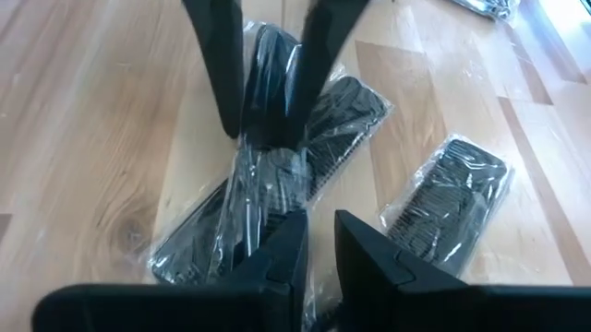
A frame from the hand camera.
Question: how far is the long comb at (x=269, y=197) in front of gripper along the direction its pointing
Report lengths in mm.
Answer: 7

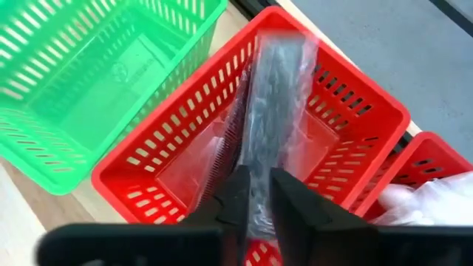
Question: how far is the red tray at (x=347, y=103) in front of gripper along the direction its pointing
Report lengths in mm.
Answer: 66

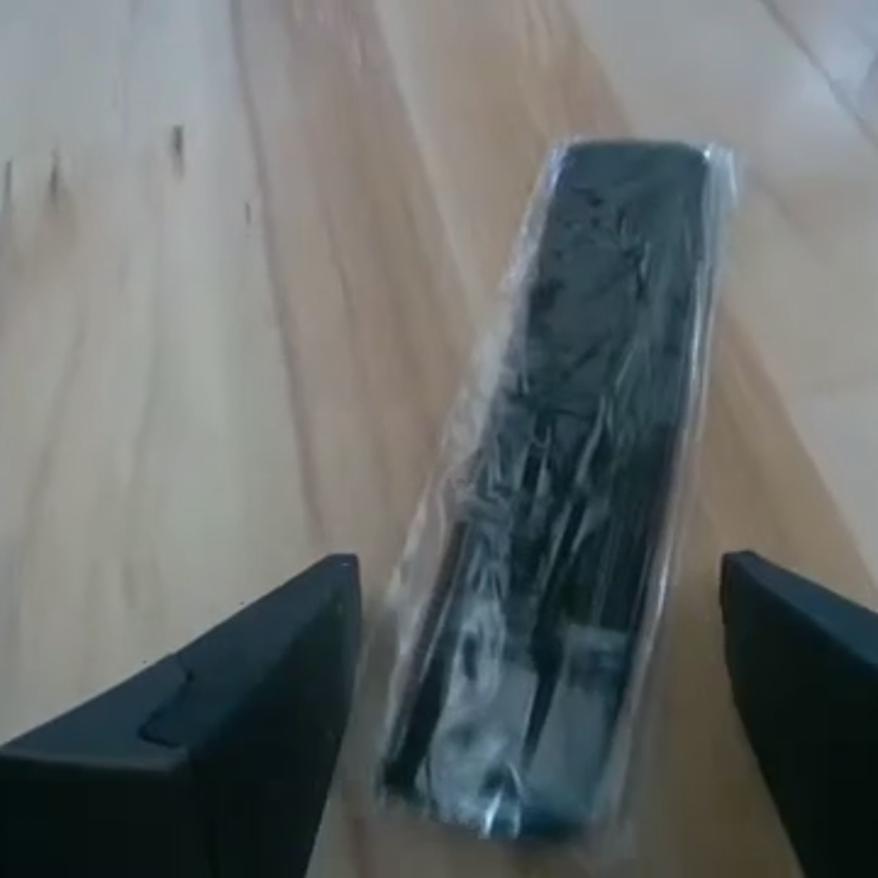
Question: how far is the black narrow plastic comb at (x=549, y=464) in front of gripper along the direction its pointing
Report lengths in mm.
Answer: 12

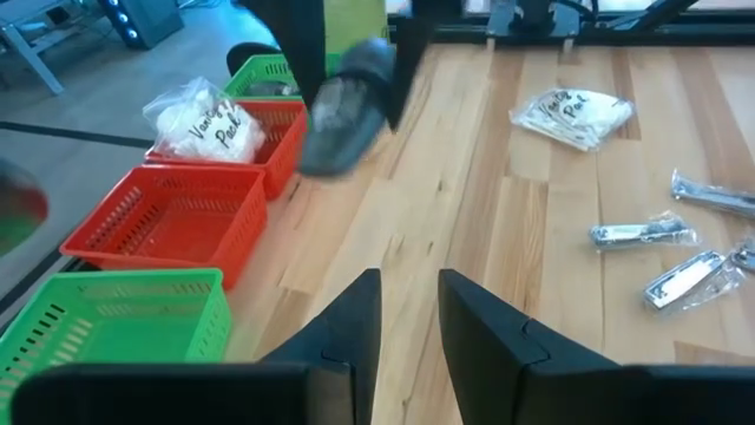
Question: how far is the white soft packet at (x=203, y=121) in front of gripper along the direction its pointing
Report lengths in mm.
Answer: 318

